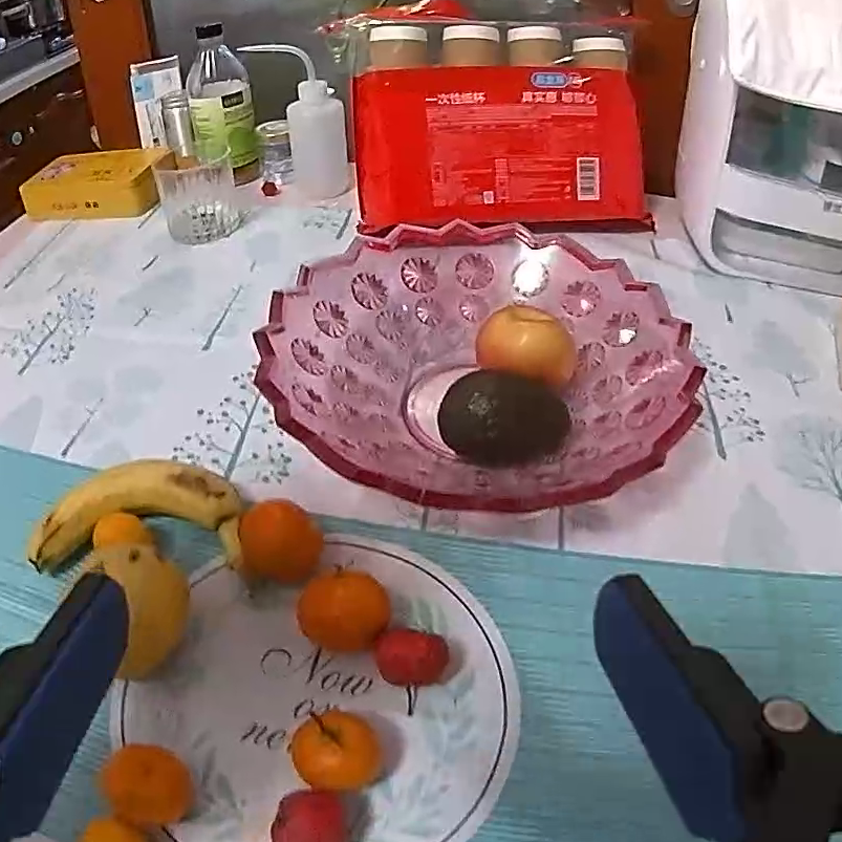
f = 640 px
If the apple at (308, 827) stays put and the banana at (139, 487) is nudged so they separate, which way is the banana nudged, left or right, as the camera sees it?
left
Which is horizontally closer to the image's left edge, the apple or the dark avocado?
the apple
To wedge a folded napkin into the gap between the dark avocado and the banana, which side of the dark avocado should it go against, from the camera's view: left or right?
left
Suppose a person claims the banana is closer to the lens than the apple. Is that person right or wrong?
wrong
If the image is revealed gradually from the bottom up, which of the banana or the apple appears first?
the apple
